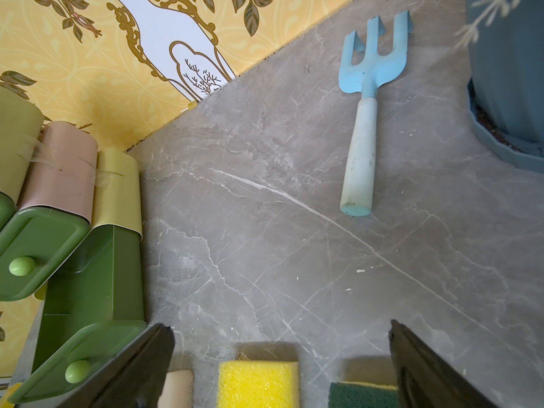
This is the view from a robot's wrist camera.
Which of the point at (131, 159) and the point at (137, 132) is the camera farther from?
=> The point at (137, 132).
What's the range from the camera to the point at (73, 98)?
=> 19.8 in.
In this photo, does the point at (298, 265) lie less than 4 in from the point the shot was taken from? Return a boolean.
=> False
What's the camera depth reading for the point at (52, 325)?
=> 14.6 in.
